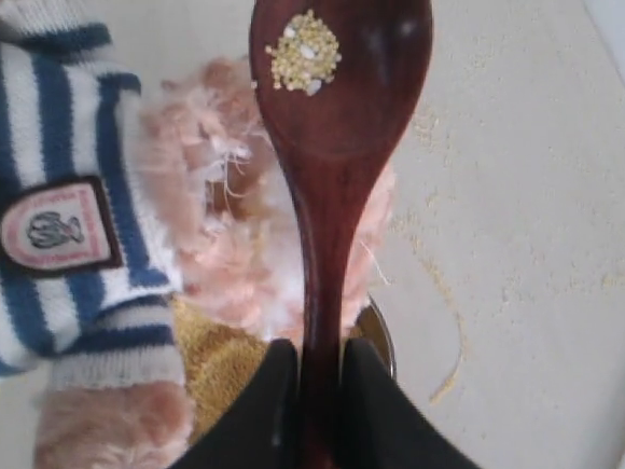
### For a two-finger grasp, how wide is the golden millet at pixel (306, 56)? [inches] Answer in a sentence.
In reality, the golden millet at pixel (306, 56) is 0.6 inches wide.

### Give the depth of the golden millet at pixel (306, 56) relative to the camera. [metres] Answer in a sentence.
The golden millet at pixel (306, 56) lies at roughly 0.104 metres from the camera.

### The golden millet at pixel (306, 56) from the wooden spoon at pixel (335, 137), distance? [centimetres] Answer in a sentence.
The estimated distance from the wooden spoon at pixel (335, 137) to the golden millet at pixel (306, 56) is 1.7 centimetres.

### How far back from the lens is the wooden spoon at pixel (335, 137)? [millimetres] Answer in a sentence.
The depth of the wooden spoon at pixel (335, 137) is 105 millimetres.

